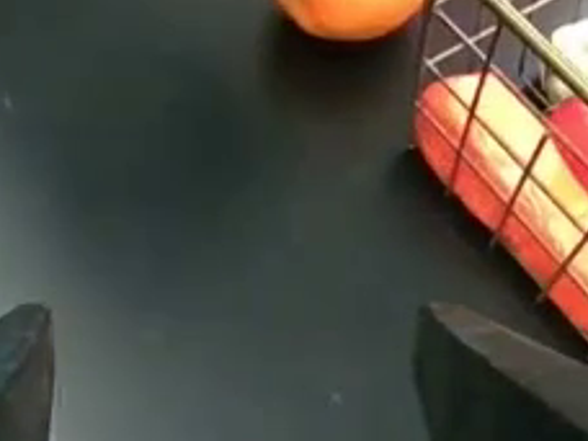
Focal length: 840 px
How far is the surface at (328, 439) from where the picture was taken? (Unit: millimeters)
289

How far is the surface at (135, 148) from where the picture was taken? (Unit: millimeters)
334

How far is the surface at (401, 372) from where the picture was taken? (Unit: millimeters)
303

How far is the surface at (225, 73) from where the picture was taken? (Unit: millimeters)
355

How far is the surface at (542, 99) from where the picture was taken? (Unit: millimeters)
361

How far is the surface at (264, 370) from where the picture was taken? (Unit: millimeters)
298

